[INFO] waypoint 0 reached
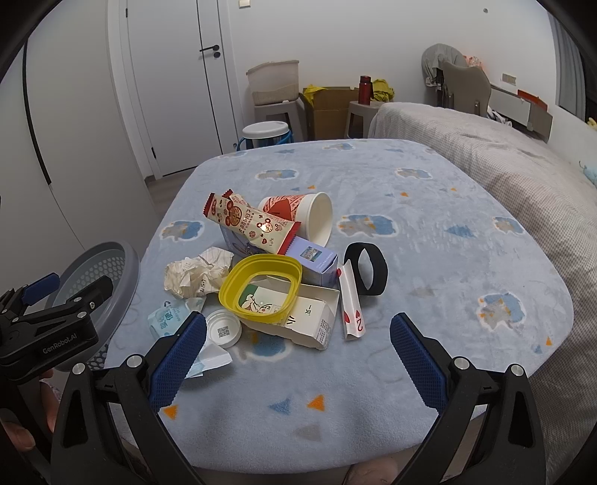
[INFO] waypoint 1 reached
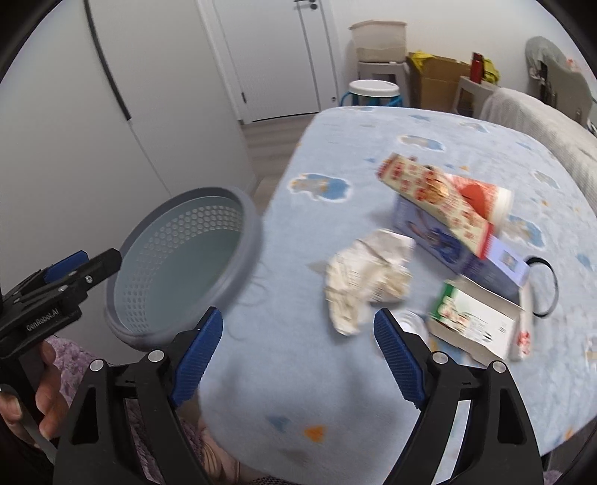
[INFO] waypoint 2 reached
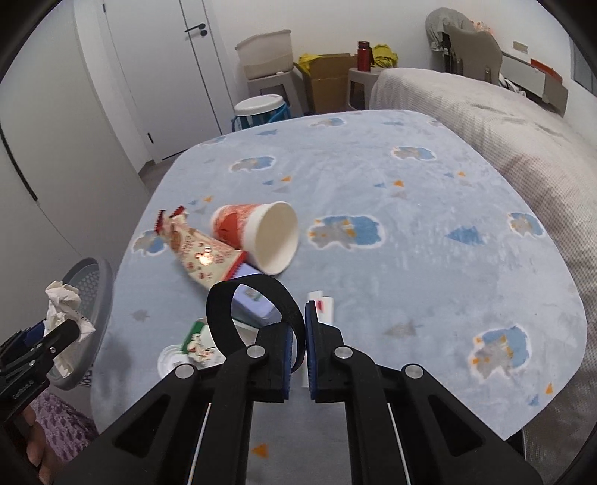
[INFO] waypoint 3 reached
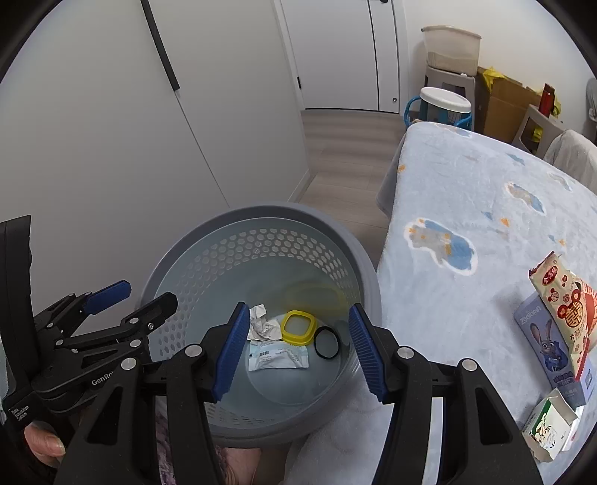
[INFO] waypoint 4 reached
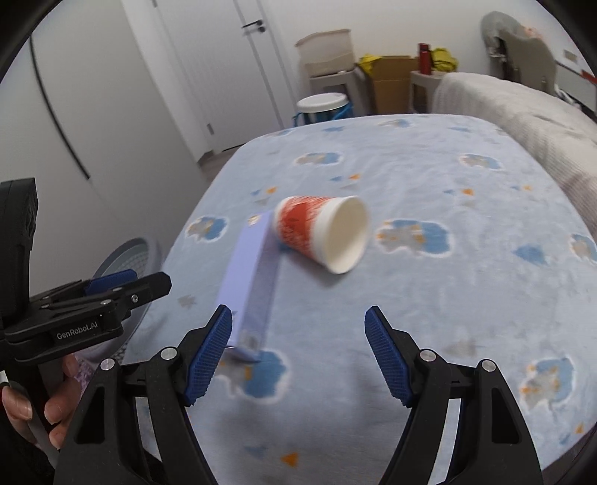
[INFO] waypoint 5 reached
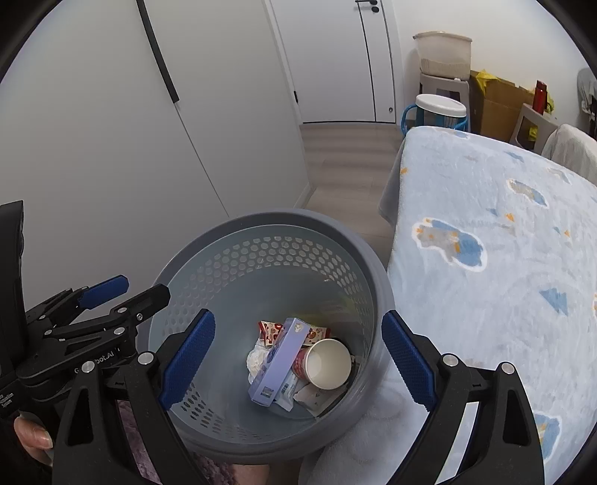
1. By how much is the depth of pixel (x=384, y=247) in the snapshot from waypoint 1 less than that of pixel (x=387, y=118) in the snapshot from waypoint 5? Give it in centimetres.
125.9 cm.
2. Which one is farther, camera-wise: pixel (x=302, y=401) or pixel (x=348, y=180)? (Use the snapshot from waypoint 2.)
Pixel (x=348, y=180).
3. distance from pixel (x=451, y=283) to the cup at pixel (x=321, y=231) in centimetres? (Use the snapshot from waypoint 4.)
13.2 cm.
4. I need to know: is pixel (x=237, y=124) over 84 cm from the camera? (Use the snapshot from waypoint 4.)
Yes.
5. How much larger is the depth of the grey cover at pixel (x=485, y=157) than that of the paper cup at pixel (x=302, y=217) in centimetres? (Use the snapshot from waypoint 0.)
15.8 cm.
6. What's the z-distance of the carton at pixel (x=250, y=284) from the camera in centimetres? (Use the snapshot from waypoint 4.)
18.8 cm.
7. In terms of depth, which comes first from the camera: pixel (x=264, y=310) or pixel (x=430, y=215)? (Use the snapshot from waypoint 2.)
Pixel (x=264, y=310).
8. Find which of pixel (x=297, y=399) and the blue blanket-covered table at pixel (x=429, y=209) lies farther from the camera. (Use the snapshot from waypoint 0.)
The blue blanket-covered table at pixel (x=429, y=209).
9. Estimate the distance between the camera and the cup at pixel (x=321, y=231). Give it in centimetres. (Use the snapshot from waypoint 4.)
18.2 cm.
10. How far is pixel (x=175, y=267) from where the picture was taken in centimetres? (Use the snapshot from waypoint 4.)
29.8 cm.
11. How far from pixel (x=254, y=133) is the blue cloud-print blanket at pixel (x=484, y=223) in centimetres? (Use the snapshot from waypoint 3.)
62.3 cm.
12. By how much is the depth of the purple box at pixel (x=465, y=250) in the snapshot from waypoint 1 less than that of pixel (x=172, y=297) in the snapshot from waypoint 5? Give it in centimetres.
9.0 cm.
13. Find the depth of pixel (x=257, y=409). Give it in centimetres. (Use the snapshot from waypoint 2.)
15.5 cm.
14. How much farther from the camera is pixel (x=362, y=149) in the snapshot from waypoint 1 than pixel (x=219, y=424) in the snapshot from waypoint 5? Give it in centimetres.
17.6 cm.
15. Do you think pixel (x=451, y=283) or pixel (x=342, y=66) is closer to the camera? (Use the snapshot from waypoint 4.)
Pixel (x=451, y=283).
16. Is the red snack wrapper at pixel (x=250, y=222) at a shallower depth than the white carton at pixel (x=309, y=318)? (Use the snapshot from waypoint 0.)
No.
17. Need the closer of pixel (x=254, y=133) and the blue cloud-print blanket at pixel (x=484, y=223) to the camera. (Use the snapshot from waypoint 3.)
The blue cloud-print blanket at pixel (x=484, y=223).
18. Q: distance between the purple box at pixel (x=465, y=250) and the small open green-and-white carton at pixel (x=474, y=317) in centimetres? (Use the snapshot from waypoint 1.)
6.0 cm.
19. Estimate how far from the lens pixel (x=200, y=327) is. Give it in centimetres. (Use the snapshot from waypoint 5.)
9.3 cm.
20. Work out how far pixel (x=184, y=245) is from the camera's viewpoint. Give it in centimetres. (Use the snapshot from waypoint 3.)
27.0 cm.
